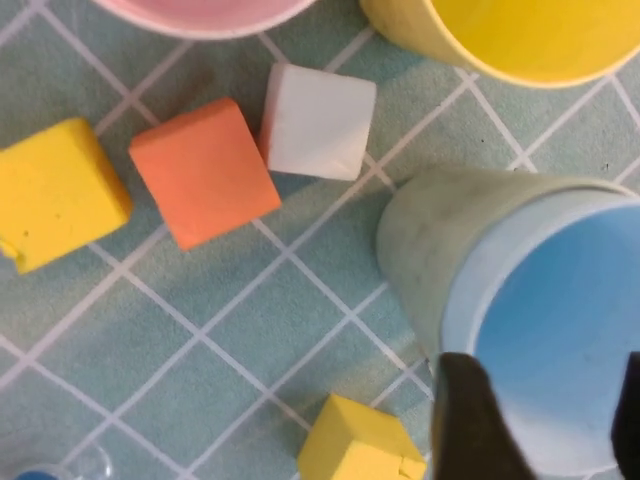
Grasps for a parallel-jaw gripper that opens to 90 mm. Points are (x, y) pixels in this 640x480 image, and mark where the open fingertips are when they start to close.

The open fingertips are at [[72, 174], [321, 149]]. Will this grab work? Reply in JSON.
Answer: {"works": false, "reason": "blocked"}

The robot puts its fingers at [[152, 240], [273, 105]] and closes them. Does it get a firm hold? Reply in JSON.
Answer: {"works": true}

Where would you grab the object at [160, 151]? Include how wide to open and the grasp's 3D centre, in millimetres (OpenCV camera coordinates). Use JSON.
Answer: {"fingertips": [[126, 199], [280, 131]], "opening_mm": 59, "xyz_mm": [-41, -29, 214]}

